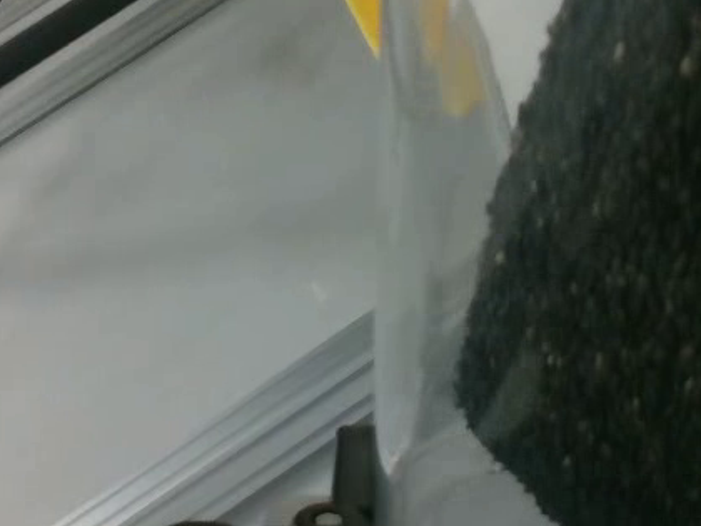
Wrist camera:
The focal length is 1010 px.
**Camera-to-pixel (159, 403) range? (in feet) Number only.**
3.8

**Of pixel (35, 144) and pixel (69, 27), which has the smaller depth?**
pixel (69, 27)

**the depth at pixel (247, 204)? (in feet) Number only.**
4.8

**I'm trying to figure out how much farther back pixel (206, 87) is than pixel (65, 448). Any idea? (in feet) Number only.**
2.4

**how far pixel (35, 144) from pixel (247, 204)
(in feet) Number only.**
2.9

